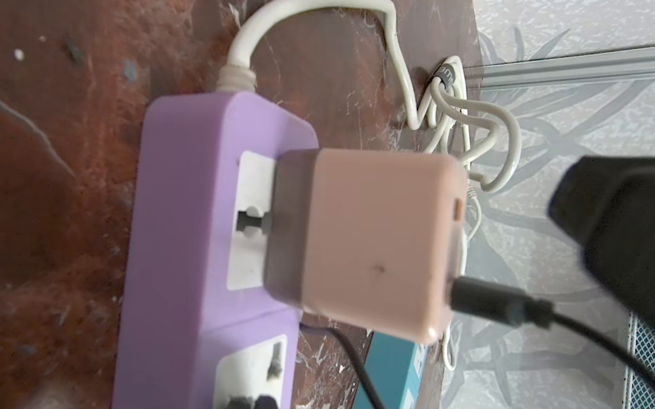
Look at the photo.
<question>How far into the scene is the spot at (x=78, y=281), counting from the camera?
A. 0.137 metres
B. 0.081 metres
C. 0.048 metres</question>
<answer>B.</answer>
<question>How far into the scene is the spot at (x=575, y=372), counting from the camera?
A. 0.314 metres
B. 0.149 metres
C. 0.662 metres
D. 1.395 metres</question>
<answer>C.</answer>
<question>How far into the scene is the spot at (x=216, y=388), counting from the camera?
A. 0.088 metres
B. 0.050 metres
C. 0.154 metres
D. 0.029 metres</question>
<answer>A.</answer>
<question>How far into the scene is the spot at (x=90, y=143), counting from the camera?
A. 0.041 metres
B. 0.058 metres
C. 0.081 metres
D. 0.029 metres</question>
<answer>C.</answer>
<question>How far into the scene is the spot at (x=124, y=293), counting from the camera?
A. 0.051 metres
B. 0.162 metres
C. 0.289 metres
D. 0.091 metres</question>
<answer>D.</answer>
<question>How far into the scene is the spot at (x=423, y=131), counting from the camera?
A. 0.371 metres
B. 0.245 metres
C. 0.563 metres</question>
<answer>A.</answer>
